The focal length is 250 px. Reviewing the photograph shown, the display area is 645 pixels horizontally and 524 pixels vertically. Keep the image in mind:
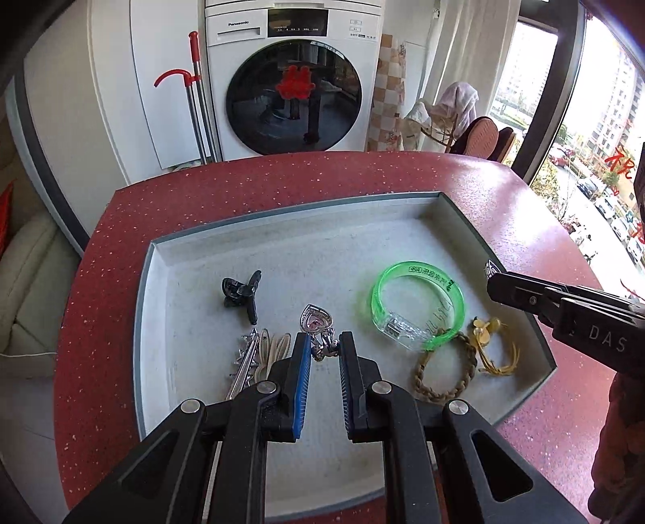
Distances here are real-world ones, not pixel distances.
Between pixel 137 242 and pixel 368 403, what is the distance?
0.929 ft

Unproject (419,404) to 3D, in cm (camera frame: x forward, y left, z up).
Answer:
(7.1, -3.2, -4.3)

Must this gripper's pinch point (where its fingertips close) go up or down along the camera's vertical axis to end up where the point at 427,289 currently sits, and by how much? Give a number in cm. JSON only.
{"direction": "up", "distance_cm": 2.3}

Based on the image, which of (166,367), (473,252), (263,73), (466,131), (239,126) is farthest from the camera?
(239,126)

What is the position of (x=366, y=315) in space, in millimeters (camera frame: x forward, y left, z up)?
(183, -31, -30)

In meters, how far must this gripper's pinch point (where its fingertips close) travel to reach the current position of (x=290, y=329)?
0.050

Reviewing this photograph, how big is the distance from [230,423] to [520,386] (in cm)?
22.1

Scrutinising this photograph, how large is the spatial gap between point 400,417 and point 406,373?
104mm

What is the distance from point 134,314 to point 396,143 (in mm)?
1172

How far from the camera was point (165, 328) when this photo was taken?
167 mm

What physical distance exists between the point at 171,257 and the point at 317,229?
0.138m

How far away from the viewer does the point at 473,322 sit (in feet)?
0.579

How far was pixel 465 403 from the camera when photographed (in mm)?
64

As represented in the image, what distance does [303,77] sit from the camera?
64.4cm

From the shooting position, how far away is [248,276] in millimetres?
198

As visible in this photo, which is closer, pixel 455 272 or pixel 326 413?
pixel 326 413

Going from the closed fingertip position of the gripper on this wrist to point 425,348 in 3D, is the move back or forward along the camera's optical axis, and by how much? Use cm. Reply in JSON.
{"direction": "forward", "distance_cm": 2.8}

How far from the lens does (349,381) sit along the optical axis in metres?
0.085

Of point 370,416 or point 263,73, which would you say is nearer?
point 370,416

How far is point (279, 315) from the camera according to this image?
0.180 meters

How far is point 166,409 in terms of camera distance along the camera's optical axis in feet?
0.421

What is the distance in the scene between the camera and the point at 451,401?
0.216 feet

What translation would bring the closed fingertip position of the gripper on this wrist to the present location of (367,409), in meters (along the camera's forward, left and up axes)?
(-0.058, -0.014, -0.009)

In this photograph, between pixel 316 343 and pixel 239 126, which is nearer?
pixel 316 343

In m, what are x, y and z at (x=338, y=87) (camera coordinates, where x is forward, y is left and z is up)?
(0.711, -0.047, 0.679)

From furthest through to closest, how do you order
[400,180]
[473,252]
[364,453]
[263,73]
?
[263,73]
[400,180]
[473,252]
[364,453]

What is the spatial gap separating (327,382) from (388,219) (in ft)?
0.556
